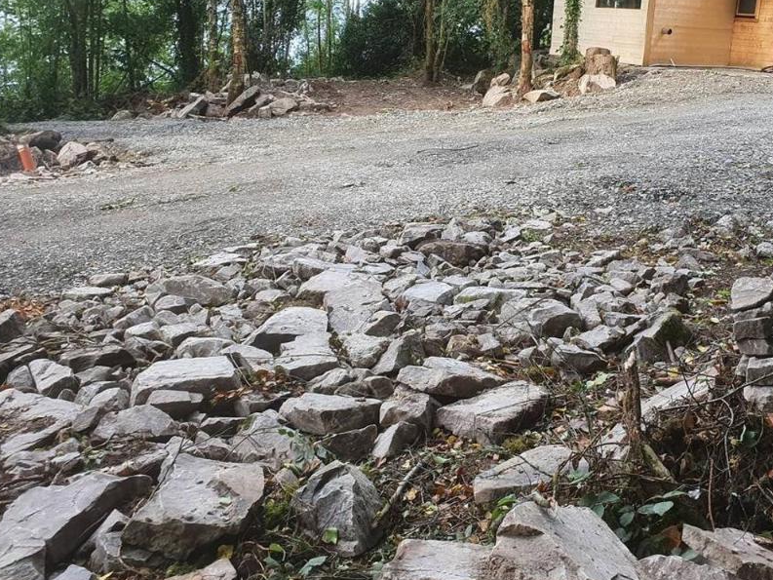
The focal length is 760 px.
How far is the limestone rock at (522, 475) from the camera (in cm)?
238.7
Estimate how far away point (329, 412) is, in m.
2.84
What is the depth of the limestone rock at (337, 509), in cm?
224.0
